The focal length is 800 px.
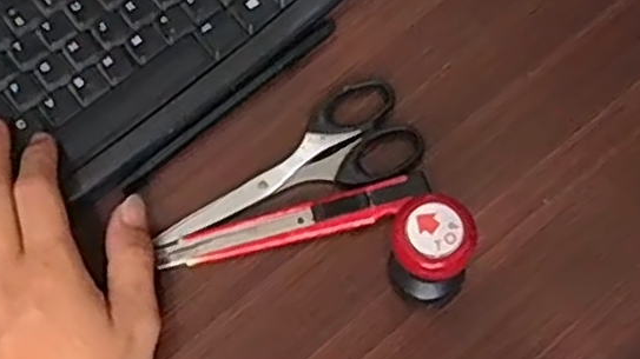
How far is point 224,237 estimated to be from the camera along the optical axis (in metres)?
0.411

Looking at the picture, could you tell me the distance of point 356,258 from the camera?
40.0 centimetres

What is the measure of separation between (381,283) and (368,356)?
0.118ft

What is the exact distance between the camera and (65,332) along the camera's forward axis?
357 mm

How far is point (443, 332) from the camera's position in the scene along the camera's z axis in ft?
1.277

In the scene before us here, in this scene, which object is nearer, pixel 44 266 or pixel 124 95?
pixel 44 266

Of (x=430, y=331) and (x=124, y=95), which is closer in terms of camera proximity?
(x=430, y=331)

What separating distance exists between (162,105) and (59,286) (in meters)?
0.117

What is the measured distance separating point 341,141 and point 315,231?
2.01 inches

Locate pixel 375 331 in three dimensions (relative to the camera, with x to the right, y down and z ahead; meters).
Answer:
(0.027, 0.074, 0.393)

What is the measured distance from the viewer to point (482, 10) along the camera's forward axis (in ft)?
1.491

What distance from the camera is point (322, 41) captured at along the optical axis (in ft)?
1.448

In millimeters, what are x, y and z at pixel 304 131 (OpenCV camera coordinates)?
(-8, -26, 426)

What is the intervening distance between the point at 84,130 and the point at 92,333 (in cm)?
11.6

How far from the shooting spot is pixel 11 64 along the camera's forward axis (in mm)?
429

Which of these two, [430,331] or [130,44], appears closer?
[430,331]

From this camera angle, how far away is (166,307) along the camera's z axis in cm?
40.3

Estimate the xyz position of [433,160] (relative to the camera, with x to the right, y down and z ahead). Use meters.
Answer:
(0.060, -0.010, 0.425)

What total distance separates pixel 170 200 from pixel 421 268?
0.492 feet

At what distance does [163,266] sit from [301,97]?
116 millimetres

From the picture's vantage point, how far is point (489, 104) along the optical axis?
0.440 m
